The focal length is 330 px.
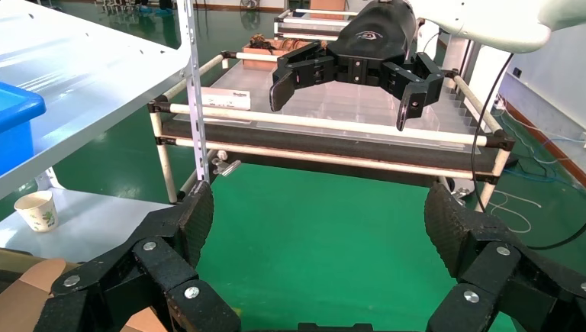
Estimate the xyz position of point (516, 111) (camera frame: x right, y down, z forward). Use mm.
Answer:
(2249, -547, 3269)

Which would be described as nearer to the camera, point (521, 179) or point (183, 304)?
point (183, 304)

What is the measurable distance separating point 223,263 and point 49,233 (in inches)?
18.09

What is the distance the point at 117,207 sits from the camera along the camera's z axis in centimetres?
83.1

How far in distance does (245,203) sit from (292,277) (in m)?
0.208

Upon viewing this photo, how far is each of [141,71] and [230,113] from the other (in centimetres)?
43.4

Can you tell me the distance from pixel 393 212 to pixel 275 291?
1.031 ft

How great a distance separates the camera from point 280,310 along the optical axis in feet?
1.624

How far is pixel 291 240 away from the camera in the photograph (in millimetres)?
617

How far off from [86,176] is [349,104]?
6.464 feet

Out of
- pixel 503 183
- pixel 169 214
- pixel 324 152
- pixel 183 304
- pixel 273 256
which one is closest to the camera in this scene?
pixel 183 304

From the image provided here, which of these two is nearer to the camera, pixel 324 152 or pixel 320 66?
pixel 320 66

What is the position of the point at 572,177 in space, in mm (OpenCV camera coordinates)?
(2116, 86, 2424)

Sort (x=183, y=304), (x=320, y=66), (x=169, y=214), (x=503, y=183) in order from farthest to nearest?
(x=503, y=183), (x=320, y=66), (x=169, y=214), (x=183, y=304)

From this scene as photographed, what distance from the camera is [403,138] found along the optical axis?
1.002 meters

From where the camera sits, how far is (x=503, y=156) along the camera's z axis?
902 millimetres

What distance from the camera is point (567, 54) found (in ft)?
8.725

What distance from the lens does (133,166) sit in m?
2.395

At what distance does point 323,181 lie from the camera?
2.565ft

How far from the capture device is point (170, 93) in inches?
42.72

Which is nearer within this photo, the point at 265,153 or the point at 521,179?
the point at 265,153

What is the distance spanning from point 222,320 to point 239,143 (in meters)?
0.967

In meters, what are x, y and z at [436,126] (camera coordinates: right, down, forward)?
(0.451, -0.124, 1.028)
